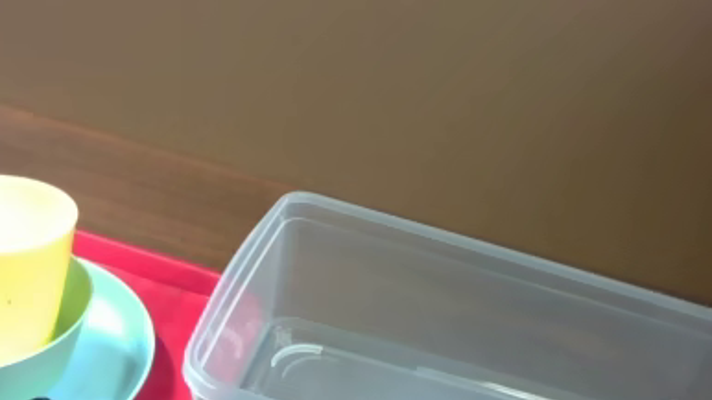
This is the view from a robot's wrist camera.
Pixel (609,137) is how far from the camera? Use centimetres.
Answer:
~58.6 centimetres
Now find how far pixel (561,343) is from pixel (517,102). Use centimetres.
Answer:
~27.4 centimetres
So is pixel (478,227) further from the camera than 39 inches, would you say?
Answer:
nope
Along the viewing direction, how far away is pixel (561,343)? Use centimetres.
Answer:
~38.4 centimetres
